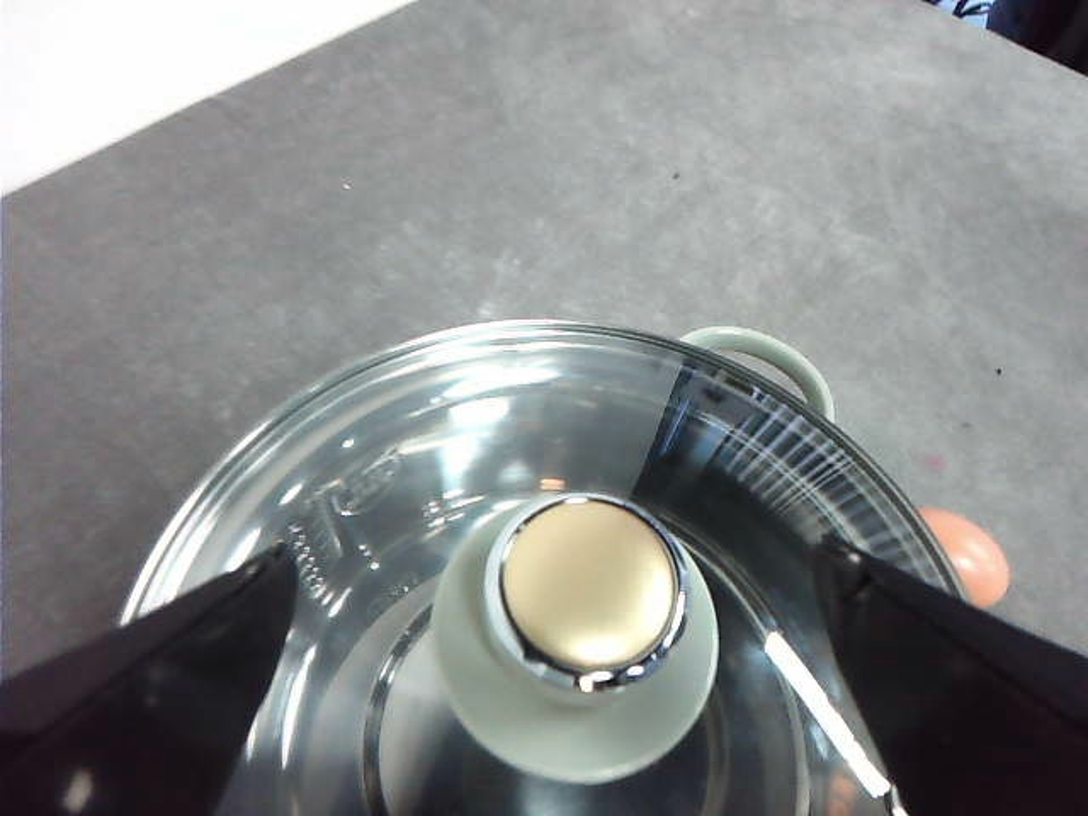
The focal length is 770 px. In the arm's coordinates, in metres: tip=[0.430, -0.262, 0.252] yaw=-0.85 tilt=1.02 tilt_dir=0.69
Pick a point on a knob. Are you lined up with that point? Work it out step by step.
Knob: pixel (583, 609)
Going straight down, the gripper lands at: (548, 646)
Gap right in the picture ≈ 0.007 m
Gap up in the picture ≈ 0.008 m
Picture right, in the arm's axes = (cos(yaw), sin(yaw)) = (cos(-0.85), sin(-0.85)) = (0.660, -0.751)
Picture up, in the arm's axes = (-sin(yaw), cos(yaw)) = (0.751, 0.660)
Move = gap right * picture right + gap up * picture up = 0.007 * (0.660, -0.751) + 0.008 * (0.751, 0.660) = (0.011, 0.000) m
Goal = tip + move = (0.430, -0.262) + (0.011, 0.000) = (0.441, -0.262) m
Distance to move = sqrt(0.011^2 + 0.000^2) = 0.011 m
Lined up (within 0.02 m)? 0.011 < 0.02, so yes
